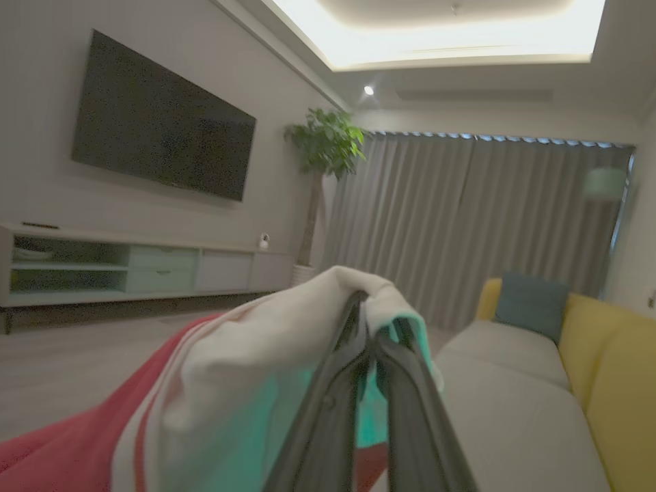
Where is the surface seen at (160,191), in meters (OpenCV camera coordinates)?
(-1.153, -0.370, 2.516)

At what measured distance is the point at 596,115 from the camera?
2.896 m

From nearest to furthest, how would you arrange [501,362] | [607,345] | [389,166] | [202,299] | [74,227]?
[607,345] < [501,362] < [74,227] < [202,299] < [389,166]

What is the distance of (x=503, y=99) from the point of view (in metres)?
3.208

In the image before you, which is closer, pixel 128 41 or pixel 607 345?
pixel 607 345

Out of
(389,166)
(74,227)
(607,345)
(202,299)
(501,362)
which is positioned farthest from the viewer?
(389,166)

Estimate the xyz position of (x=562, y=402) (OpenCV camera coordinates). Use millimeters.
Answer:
(758, 506, 966)

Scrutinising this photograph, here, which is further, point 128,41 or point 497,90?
point 497,90

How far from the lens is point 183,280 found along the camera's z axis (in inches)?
93.77

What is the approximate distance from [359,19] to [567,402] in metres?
3.066

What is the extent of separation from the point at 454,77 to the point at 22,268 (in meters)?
3.394

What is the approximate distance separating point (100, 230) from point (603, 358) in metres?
2.694

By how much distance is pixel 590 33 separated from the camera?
2.172 meters

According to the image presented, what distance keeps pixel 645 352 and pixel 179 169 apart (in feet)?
8.824

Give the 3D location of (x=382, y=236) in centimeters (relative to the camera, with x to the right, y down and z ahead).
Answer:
(64.4, -11.7, 395.6)

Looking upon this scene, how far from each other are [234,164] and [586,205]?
318.1 centimetres

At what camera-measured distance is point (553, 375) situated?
1249 millimetres

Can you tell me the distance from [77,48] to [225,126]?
3.206 ft

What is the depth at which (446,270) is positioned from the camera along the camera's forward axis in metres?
3.511

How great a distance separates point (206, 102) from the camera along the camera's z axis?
2.634 m

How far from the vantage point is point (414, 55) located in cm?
302.1

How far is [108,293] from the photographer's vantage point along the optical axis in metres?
2.035
